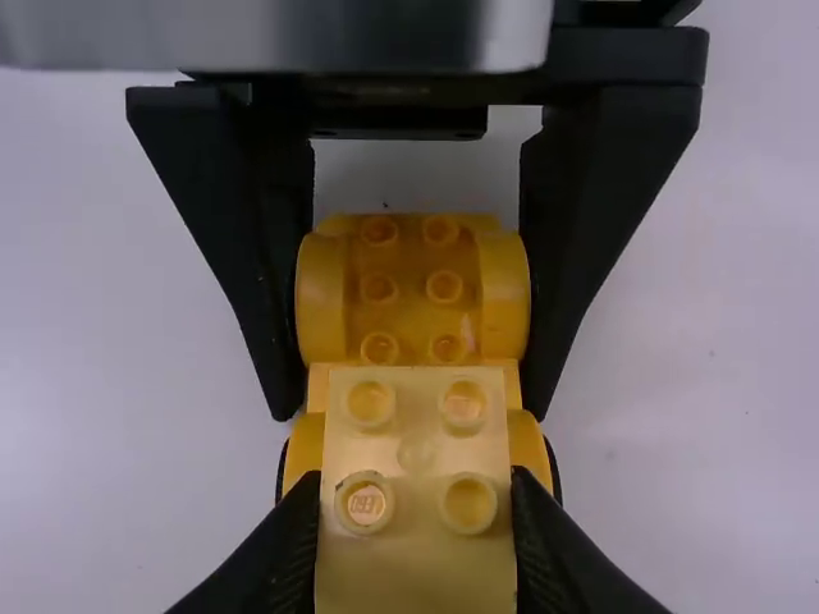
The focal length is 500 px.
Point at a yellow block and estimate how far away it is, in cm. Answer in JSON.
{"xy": [416, 511], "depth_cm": 8.0}
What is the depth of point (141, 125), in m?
0.087
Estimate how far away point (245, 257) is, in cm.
10.1
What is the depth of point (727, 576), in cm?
12.2
